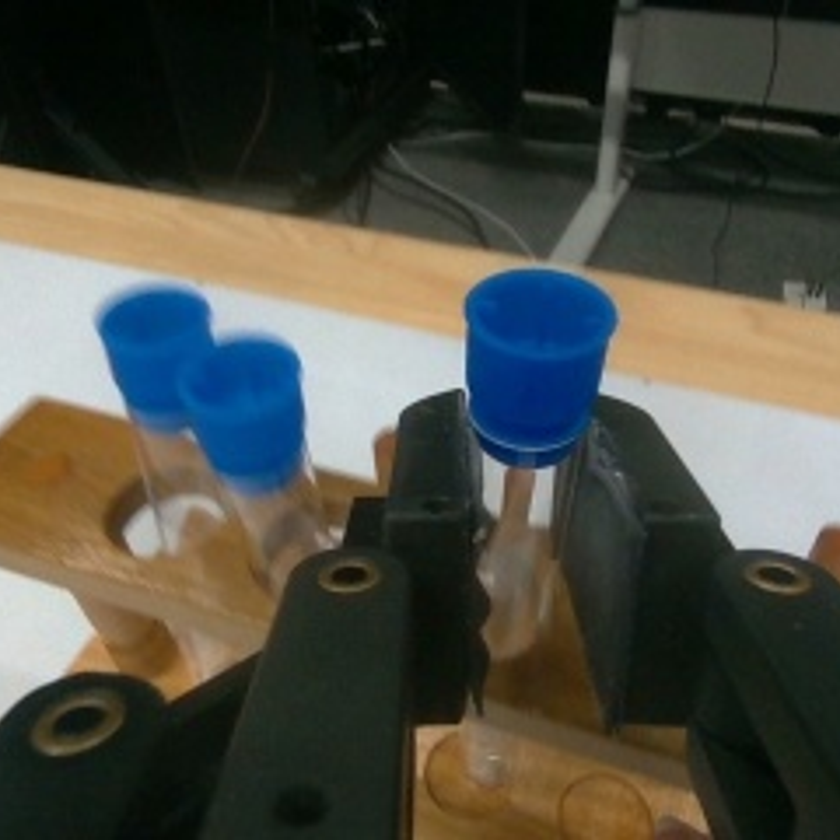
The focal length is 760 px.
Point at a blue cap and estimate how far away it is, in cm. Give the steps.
Location: (540, 313)
Edges: (540, 271), (540, 463)
Size in the image = 463 − 271 = 192 px
Actual size ≈ 2.0 cm
Depth = focal length × actual size ÷ size in the image = 760 × 2.0 ÷ 192 = 7.9 cm
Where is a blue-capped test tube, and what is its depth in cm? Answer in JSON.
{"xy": [239, 383], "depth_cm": 10.3}
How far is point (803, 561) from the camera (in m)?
0.071
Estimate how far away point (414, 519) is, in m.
0.075
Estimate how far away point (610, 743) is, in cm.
8.9
